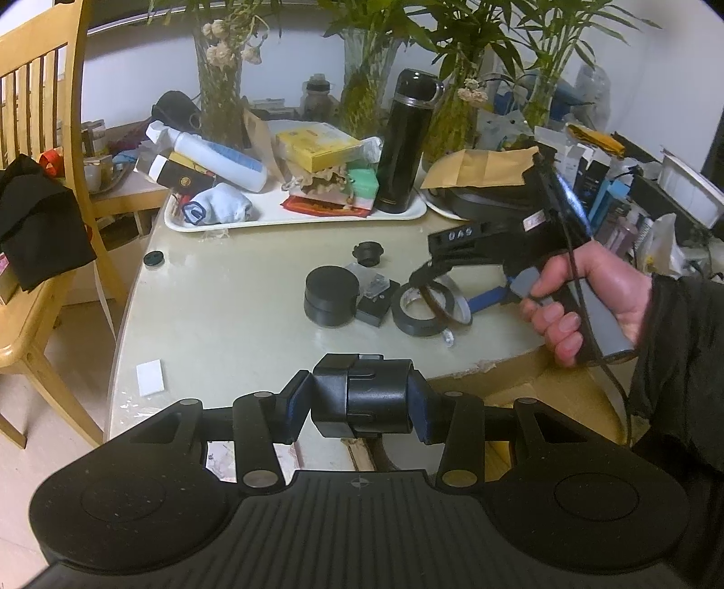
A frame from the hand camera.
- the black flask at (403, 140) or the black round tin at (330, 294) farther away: the black flask
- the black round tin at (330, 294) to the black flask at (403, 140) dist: 28.3 cm
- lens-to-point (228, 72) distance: 43.6 cm
